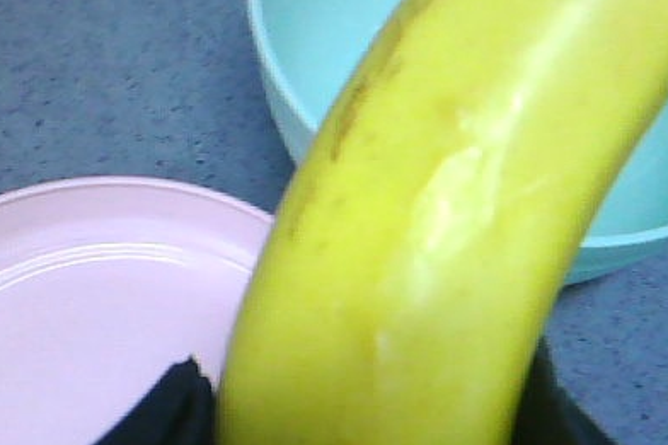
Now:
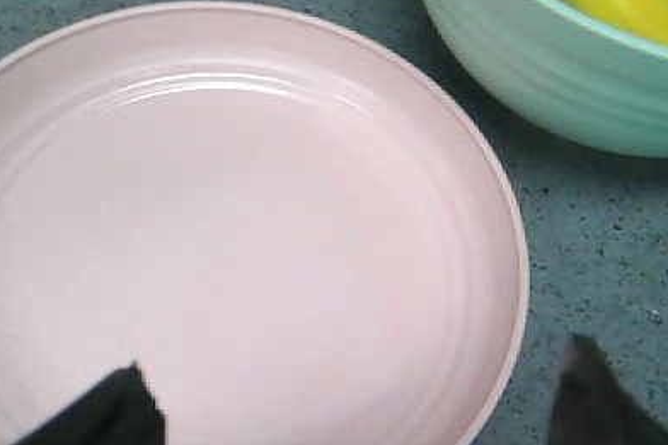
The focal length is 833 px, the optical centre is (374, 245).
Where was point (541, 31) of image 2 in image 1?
hidden
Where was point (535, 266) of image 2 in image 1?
hidden
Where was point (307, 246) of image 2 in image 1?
hidden
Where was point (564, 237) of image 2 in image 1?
hidden
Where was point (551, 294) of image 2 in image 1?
out of view
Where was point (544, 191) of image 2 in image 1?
hidden
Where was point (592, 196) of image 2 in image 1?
hidden
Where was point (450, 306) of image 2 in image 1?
out of view
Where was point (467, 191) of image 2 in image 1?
hidden
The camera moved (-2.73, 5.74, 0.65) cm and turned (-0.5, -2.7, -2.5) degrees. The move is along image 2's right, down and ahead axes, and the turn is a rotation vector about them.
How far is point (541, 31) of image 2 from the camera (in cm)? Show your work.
Same point in image 1: hidden, so can't triangulate
Estimated depth: about 24.2 cm
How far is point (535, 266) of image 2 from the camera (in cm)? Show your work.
Same point in image 1: hidden, so can't triangulate
Estimated depth: about 30.0 cm
